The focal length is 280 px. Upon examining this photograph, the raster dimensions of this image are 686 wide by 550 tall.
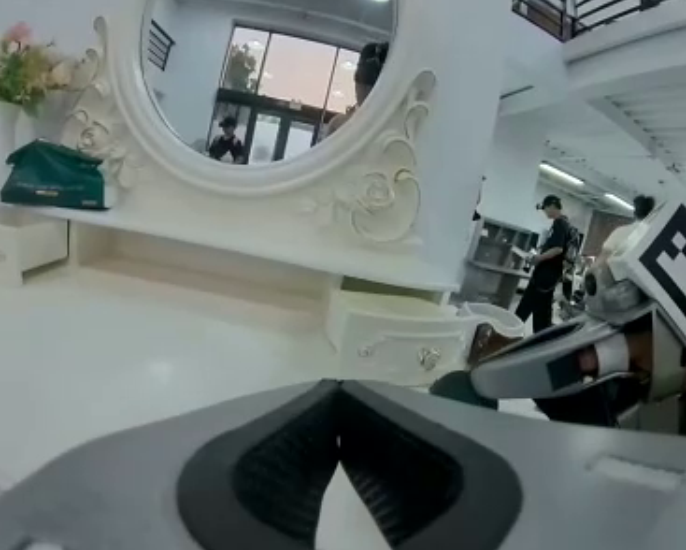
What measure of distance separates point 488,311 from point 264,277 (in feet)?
1.160

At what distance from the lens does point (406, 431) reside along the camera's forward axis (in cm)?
7.3

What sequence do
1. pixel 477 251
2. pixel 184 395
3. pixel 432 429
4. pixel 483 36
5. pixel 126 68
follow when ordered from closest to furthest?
pixel 432 429 → pixel 184 395 → pixel 126 68 → pixel 483 36 → pixel 477 251

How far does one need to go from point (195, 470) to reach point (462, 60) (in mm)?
632

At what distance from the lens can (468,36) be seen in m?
0.407

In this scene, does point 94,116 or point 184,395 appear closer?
point 184,395

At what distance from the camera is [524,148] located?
11.262 feet

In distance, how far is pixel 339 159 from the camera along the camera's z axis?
421 millimetres

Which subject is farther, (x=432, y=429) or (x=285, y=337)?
(x=285, y=337)

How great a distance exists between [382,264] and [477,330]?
7.04 inches

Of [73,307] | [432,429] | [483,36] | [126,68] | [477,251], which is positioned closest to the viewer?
[432,429]

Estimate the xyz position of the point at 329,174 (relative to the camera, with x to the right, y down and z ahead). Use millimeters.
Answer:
(-21, -160, 433)

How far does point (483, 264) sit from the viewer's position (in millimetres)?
3792

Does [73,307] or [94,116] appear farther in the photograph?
[94,116]

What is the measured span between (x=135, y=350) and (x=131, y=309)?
8.3 centimetres

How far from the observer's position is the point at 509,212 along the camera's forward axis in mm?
3712

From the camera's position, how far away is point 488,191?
11.721 feet

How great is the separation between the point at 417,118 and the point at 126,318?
0.512 m

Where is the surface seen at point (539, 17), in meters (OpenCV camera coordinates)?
(1.981, -2.460, 1.793)

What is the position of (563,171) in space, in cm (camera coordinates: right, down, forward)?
(362.9, -160.9, 377.6)

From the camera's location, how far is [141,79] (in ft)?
1.137

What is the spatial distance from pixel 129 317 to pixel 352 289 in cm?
28.4

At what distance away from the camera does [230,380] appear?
9.72 inches
